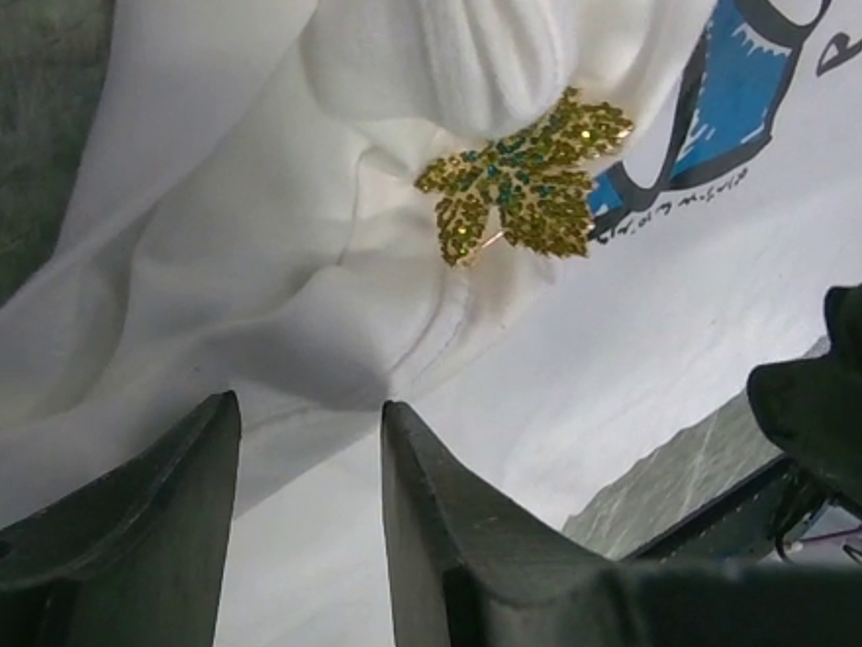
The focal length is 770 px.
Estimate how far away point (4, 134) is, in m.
0.12
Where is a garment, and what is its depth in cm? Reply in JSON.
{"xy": [263, 240], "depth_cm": 15.2}
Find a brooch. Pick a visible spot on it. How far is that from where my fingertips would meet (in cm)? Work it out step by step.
Where the fingertips would meet: at (307, 414), depth ≈ 14.9 cm
Brooch: at (526, 175), depth ≈ 15.3 cm
Ahead = object depth - fingertip depth = 15.3 - 14.9 = 0.4 cm
Right of the fingertips ≈ 4.3 cm
Down from the fingertips ≈ -4.7 cm
Distance = √(ahead² + right² + down²) = √(0.4² + 4.3² + (-4.7)²) = 6.4 cm
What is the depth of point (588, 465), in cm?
32.2
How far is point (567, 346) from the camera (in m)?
0.26
